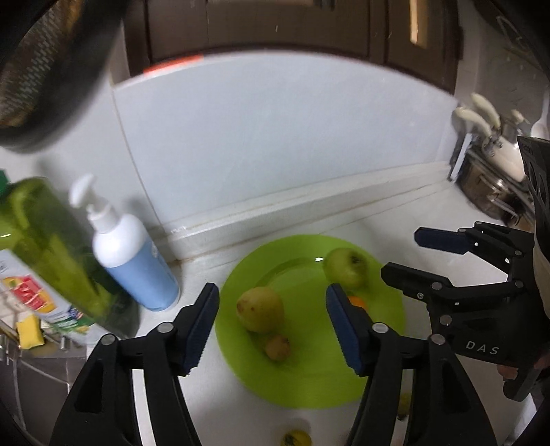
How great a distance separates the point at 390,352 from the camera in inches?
2.30

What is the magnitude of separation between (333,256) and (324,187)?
0.127m

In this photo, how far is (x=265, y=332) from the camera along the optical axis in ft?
0.643

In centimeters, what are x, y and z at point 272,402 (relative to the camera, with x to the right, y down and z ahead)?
(0.0, 15.6, 14.9)

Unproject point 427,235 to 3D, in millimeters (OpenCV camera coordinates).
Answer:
(135, 2, 147)

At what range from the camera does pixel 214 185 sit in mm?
249

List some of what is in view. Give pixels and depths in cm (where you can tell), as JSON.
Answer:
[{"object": "backsplash", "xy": [275, 137], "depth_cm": 23.5}, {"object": "green bottle", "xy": [52, 247]}, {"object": "green plate", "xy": [309, 384], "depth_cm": 16.5}]

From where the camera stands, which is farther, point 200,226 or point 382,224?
point 382,224

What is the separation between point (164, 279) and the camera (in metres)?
0.206

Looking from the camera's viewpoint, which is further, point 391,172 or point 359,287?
point 391,172

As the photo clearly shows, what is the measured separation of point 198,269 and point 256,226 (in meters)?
0.103

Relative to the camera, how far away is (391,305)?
0.702ft

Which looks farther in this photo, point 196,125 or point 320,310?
point 320,310

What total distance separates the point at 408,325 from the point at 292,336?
0.150m

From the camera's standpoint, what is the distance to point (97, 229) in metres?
0.137

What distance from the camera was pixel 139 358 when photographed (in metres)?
0.061

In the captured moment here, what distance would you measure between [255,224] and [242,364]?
0.618ft

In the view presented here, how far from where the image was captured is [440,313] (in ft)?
0.266
